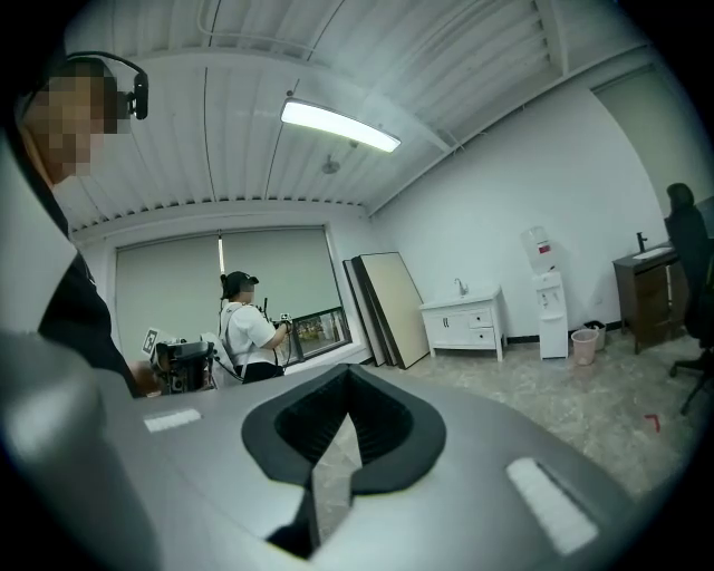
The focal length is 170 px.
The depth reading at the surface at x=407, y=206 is 2.8 m.
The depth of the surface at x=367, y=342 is 2.7 m.
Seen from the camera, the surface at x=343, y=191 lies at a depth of 2.7 m.
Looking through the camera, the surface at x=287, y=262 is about 2.6 m away.
